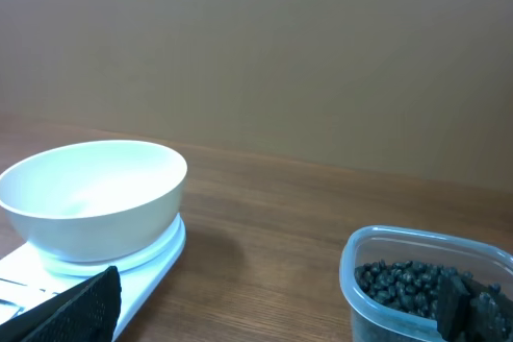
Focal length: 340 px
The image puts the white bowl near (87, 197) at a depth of 15.3 inches.
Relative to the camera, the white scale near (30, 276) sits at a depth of 12.0 inches.
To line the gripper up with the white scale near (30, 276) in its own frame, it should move 9.2 inches left and 5.8 inches down.
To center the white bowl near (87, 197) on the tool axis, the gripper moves 9.0 inches left and 4.8 inches down.
